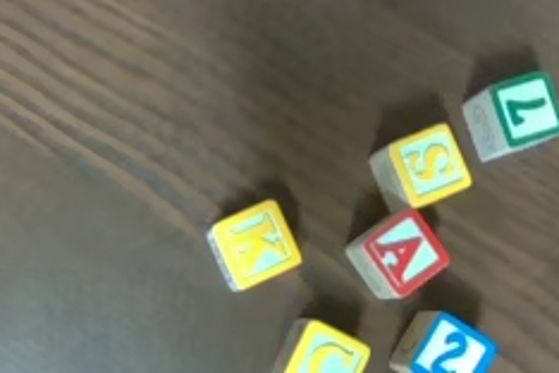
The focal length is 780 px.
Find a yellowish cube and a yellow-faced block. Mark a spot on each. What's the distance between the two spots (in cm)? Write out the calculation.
Yellowish cube: pixel (254, 245), depth: about 32.9 cm
Yellow-faced block: pixel (419, 166), depth: about 33.8 cm
Difference in the image plane: about 8.0 cm
Depth difference = 33.8 - 32.9 = 0.9 cm
Straight-line distance = sqrt(difference in the image plane^2 + depth difference^2) = sqrt(8.0^2 + 0.9^2) = 8.1 cm
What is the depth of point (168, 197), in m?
0.358
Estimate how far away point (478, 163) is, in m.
0.372
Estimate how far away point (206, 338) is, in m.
0.354
